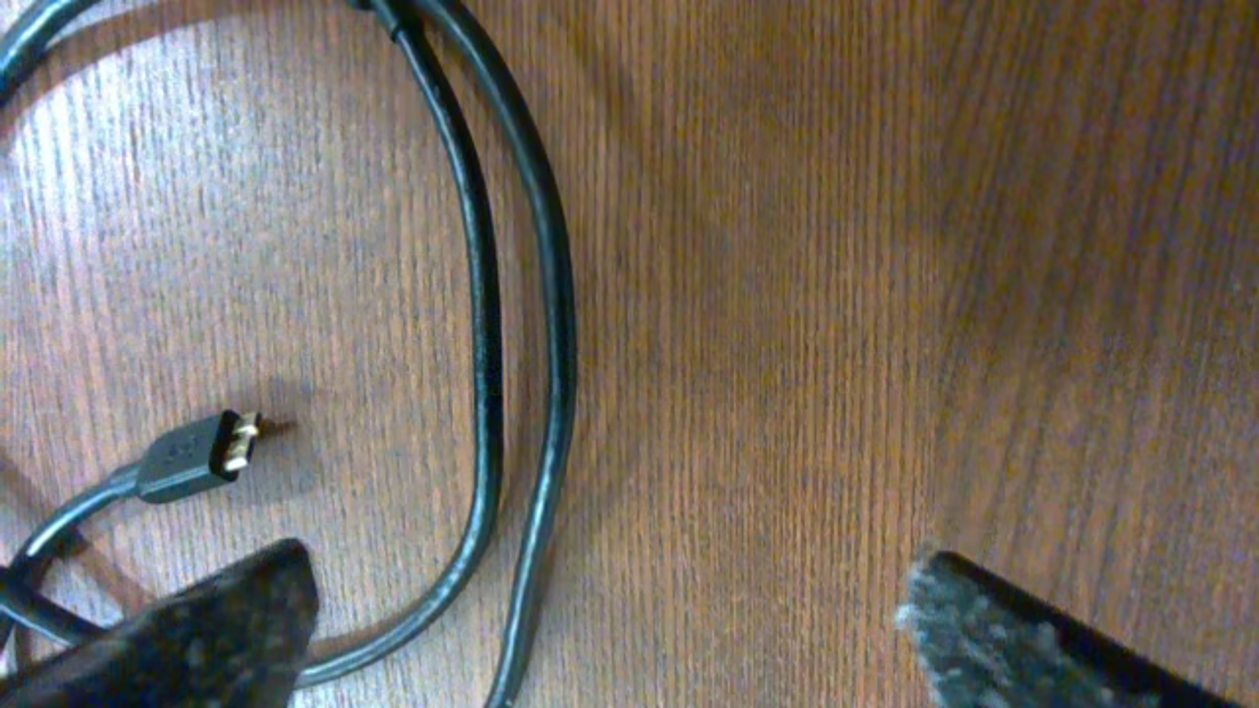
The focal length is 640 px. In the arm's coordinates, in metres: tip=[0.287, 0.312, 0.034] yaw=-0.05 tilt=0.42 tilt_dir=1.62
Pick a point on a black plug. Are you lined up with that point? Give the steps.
Black plug: pixel (199, 455)
Where the gripper would land: (636, 501)
Error right in the picture ≈ -0.092 m
Error up in the picture ≈ 0.010 m
Picture right, in the arm's axes = (cos(yaw), sin(yaw)) = (cos(-0.05), sin(-0.05)) = (0.999, -0.050)
Picture up, in the arm's axes = (-sin(yaw), cos(yaw)) = (0.050, 0.999)
Move = error right * picture right + error up * picture up = -0.092 * (0.999, -0.050) + 0.010 * (0.050, 0.999) = (-0.091, 0.015) m
Goal = tip + move = (0.287, 0.312) + (-0.091, 0.015) = (0.196, 0.327) m
Length of the move = sqrt((-0.091)^2 + 0.015^2) = 0.092 m
Lined up (within 0.02 m)? 0.092 >= 0.02, so no
